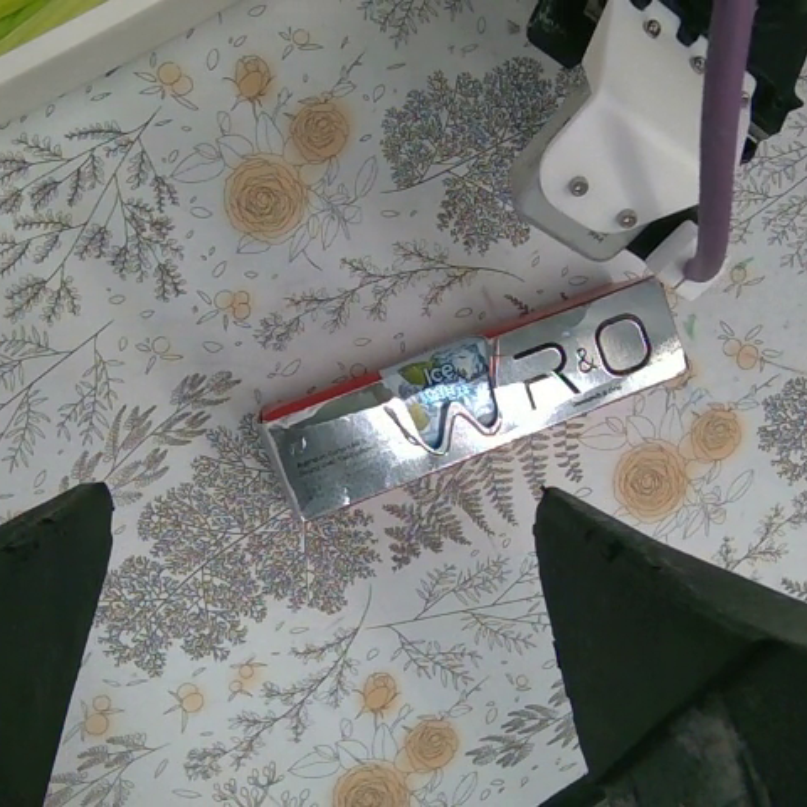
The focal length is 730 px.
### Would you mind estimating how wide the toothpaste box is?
4.9 cm.

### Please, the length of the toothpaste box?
18.5 cm.

